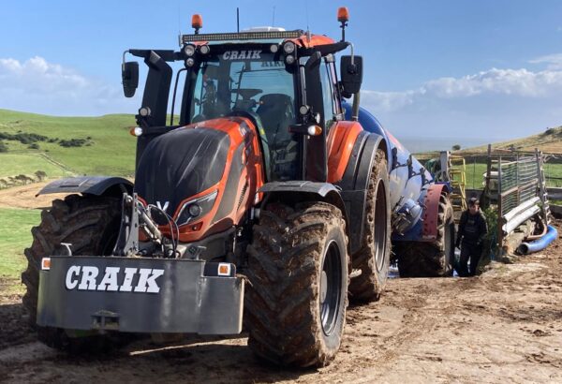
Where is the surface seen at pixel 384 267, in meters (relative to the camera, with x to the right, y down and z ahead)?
(1.31, 0.95, 8.26)

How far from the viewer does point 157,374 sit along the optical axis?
17.2 feet

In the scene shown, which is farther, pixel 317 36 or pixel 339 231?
pixel 317 36

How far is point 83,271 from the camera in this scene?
460 cm

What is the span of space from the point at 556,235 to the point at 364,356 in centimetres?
987

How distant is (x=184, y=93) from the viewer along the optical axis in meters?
6.95

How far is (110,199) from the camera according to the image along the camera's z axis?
6008 mm

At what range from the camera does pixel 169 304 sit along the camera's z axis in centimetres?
448

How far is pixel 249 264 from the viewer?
16.2 feet

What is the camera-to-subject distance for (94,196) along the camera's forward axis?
5984mm

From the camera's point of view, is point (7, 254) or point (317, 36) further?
point (7, 254)

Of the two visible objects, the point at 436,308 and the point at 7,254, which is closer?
the point at 436,308

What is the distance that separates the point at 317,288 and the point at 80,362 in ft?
6.88

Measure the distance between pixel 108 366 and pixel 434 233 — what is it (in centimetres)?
658

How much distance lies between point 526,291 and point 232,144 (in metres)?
5.25

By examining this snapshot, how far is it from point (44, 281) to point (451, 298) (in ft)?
17.6

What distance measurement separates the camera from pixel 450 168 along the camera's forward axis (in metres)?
16.5

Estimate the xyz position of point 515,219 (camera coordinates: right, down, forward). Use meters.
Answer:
(4.63, 0.55, 12.89)

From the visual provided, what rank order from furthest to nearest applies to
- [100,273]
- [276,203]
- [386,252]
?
[386,252], [276,203], [100,273]

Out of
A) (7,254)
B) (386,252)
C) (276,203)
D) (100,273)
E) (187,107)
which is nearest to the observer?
(100,273)

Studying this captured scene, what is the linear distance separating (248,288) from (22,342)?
248cm

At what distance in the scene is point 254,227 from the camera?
5.13 metres

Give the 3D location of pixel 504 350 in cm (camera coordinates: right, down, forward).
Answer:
(205, 146, 599)
